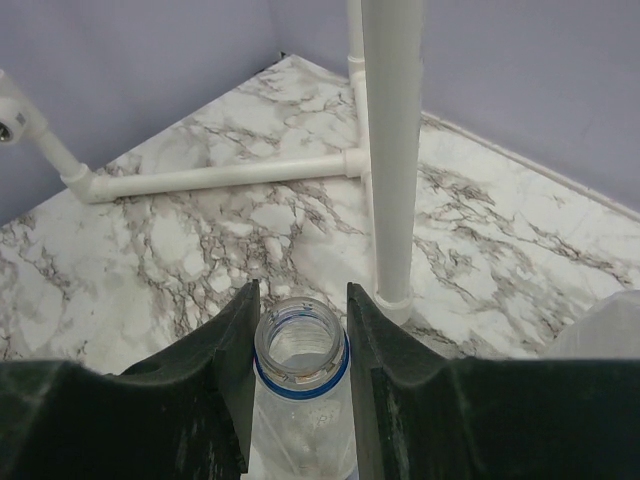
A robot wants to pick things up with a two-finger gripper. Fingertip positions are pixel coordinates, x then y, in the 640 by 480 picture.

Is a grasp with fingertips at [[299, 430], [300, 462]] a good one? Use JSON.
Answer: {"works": true}

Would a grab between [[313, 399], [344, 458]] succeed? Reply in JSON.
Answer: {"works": false, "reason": "misses"}

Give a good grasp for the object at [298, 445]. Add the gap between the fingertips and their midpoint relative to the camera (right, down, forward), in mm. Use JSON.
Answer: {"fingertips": [[300, 425], [300, 468]], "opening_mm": 32, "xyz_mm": [-18, 162, 311]}

